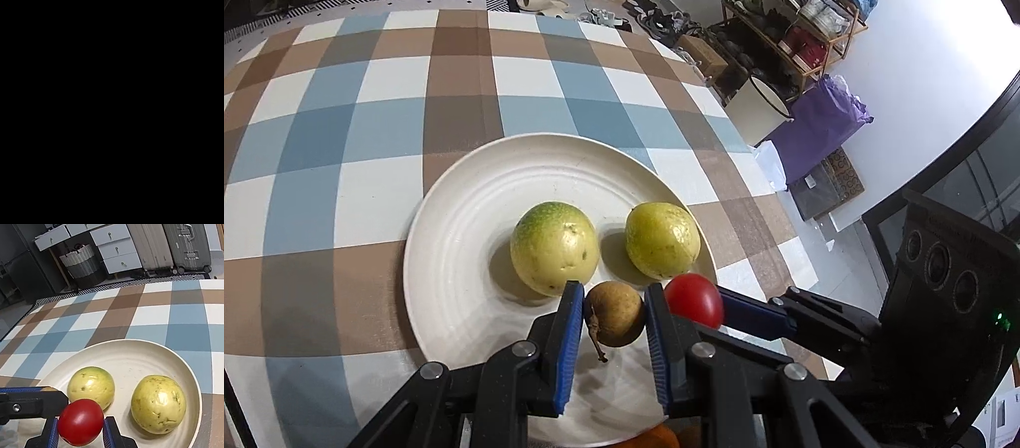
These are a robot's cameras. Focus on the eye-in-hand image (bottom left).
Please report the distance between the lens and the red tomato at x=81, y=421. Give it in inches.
Around 4 inches.
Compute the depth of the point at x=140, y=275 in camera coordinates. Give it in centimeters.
Around 190 centimeters.
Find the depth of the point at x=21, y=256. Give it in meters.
Around 2.06 meters.
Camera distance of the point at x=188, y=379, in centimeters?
Around 18 centimeters.
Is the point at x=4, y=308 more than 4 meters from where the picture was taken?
Nope.
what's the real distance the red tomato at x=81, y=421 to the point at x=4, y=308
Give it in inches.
Around 139 inches.
